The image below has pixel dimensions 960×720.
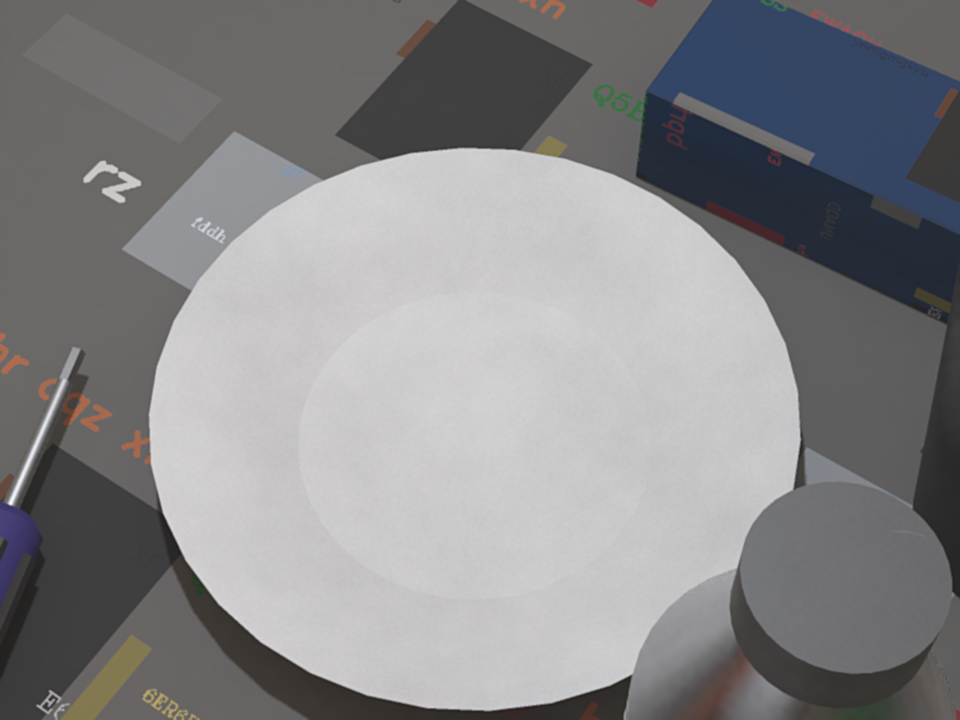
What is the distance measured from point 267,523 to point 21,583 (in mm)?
60

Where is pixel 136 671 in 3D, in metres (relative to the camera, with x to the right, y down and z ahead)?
(-0.082, 0.074, 0.436)

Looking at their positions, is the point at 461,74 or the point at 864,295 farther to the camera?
the point at 461,74

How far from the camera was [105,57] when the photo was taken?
538 millimetres

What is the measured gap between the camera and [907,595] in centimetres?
25.9

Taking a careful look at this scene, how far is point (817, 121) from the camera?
1.563 feet

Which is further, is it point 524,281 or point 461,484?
point 524,281

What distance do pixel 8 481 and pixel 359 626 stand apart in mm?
103

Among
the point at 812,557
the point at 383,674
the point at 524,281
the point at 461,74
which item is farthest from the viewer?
the point at 461,74

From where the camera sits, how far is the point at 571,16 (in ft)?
1.79

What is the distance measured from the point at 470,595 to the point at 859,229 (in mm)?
141

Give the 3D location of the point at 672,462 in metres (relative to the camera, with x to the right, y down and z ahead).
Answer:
(0.048, 0.026, 0.458)

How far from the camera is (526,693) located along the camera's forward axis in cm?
41.0

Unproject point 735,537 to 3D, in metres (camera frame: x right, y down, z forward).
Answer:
(0.061, 0.042, 0.434)

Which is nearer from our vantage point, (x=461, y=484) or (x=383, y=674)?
(x=383, y=674)

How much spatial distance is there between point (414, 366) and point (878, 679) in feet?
0.78

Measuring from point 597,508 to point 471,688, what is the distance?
0.210 feet

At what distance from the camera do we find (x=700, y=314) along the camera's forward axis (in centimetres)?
47.2

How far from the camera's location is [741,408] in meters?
0.46

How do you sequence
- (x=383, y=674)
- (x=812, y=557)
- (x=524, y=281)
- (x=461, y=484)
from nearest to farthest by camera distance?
(x=812, y=557)
(x=383, y=674)
(x=461, y=484)
(x=524, y=281)

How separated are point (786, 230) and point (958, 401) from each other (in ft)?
0.39

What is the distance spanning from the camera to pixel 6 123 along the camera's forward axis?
52.5cm

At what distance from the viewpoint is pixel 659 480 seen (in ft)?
1.50
